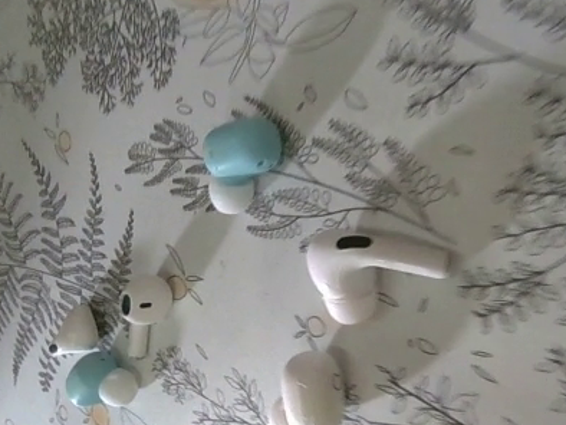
The point at column 254, row 23 is at a depth of 15 cm.
Of the point at column 502, row 401 and the point at column 98, row 241, the one sitting further away is the point at column 98, row 241.
The point at column 39, row 296 sits 22 cm from the camera.
The point at column 382, row 272 lies at roughly 13 cm from the camera.
In this image, the depth of the point at column 440, row 318 is roughly 12 cm.
As the crow flies, the point at column 211, row 164 to the point at column 382, row 272 is 5 cm.
